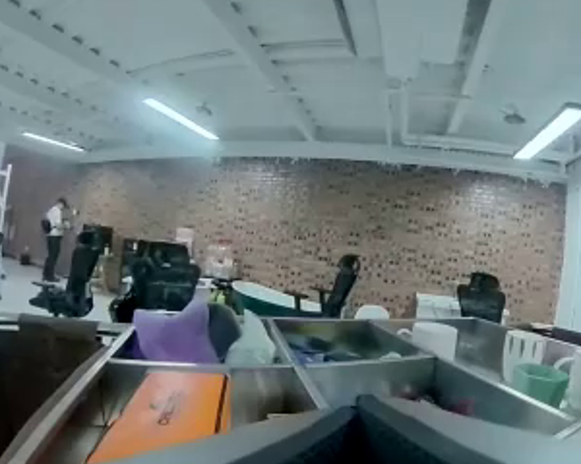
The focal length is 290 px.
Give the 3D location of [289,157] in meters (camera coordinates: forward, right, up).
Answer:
(3.919, -0.027, 0.999)

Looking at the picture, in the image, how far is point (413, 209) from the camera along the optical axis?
337.3cm

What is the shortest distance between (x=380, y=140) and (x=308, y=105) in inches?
39.20

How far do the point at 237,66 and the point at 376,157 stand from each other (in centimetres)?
192.0

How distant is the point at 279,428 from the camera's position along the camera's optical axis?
80 millimetres

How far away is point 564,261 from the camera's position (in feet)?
8.638

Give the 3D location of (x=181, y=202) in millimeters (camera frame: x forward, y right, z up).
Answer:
(4330, -1611, 449)

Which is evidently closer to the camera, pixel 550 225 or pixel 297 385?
pixel 297 385

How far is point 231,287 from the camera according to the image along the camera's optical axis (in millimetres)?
3578

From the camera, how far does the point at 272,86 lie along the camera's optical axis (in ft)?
8.950

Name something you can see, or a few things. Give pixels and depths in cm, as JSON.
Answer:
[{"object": "orange box", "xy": [161, 410], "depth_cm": 19.9}]

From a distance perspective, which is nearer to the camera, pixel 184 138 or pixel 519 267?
pixel 519 267

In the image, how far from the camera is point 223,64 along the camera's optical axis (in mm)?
2712

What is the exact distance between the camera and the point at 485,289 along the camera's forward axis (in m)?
2.126

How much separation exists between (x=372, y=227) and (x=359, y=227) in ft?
0.558

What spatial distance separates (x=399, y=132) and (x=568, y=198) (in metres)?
2.356

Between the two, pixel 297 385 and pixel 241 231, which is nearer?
pixel 297 385

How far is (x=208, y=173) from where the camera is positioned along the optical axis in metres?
4.250
